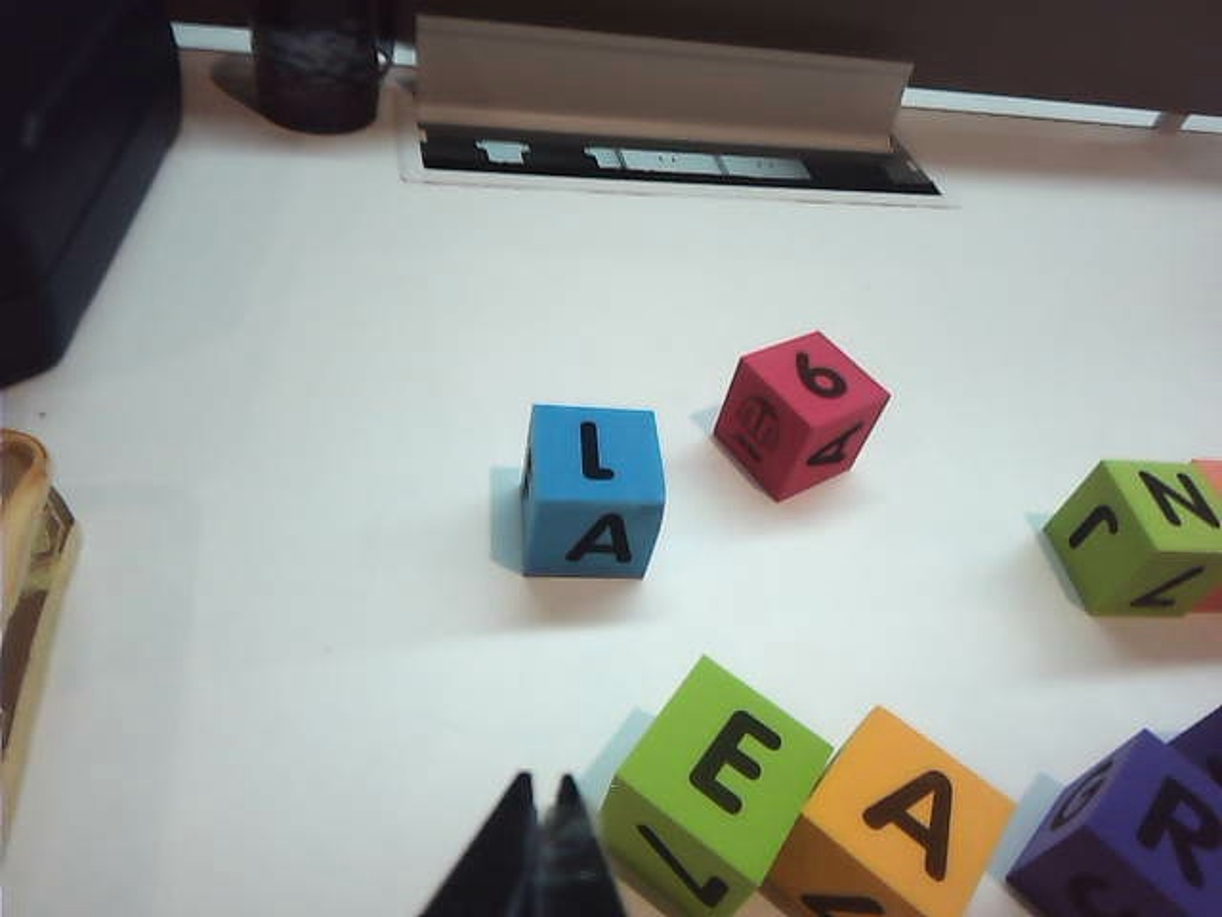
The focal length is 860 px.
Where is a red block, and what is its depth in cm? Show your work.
Position in the image: (802, 415)
Endpoints: (743, 471), (847, 354)
Size in pixels = √((847 - 743)² + (471 - 354)²) = 157 px
Physical size ≈ 7.3 cm
Distance = focal length × physical size / size in pixels = 860 × 7.3 / 157 = 40.0 cm
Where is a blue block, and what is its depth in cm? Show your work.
Position in the image: (594, 491)
Endpoints: (590, 575), (595, 407)
Size in pixels = √((595 - 590)² + (575 - 407)²) = 168 px
Physical size ≈ 6.8 cm
Distance = focal length × physical size / size in pixels = 860 × 6.8 / 168 = 34.8 cm
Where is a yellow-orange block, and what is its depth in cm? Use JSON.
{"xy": [905, 828], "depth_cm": 25.3}
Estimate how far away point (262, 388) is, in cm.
39.5
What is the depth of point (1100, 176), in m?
0.72
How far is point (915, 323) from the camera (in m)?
0.52
